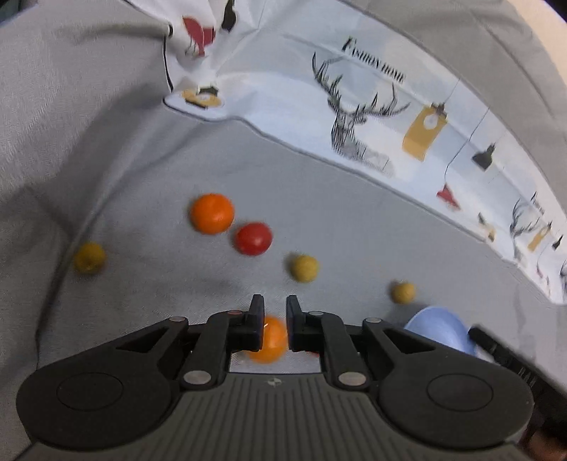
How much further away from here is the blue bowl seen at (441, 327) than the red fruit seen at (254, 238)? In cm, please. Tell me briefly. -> 6 cm behind.
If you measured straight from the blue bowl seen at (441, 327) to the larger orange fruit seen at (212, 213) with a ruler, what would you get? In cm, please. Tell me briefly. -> Estimated: 32 cm.
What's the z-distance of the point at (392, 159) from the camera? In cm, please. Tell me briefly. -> 42 cm or so.
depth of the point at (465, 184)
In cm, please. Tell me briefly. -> It's roughly 48 cm from the lens.
